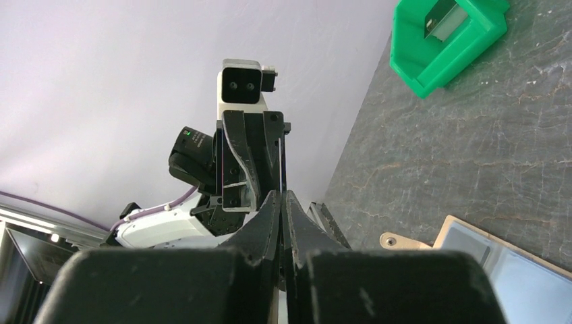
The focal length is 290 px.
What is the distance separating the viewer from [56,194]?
0.78m

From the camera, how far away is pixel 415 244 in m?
0.33

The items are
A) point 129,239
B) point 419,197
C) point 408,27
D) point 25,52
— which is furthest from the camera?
point 25,52

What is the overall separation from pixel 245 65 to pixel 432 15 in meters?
0.33

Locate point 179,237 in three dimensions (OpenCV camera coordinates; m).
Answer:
(-0.168, 0.119, 0.466)

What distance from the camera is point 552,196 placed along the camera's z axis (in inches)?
8.62

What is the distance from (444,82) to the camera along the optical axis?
384mm

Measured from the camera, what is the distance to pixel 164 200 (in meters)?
0.80

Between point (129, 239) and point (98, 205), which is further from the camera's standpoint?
point (98, 205)

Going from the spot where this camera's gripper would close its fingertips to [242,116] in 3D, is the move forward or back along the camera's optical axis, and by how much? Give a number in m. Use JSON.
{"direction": "forward", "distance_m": 0.140}

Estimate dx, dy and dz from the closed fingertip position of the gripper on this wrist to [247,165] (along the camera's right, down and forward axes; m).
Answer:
(-0.030, -0.015, 0.098)

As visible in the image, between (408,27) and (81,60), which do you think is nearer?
(408,27)

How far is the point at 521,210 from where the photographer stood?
0.781 ft

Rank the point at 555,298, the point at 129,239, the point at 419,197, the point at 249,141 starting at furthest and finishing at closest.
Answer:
the point at 129,239 > the point at 419,197 > the point at 249,141 > the point at 555,298

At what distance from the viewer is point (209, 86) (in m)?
0.75

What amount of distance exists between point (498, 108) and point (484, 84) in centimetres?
4.5

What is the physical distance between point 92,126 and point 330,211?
0.64m

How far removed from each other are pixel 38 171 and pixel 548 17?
1.04 m

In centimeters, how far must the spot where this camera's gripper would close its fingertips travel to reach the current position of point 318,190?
69.3

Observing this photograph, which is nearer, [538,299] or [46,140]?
[538,299]

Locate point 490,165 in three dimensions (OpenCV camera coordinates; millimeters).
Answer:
(202, 2, 282)

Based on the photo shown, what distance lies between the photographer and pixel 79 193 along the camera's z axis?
78.2cm

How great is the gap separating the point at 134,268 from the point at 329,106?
78.2 cm

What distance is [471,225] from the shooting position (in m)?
0.28

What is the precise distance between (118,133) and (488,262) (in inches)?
31.97

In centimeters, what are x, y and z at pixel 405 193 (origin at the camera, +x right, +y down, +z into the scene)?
(17.0, 4.2, 40.9)

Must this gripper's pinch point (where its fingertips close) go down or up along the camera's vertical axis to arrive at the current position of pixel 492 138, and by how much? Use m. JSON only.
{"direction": "up", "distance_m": 0.042}
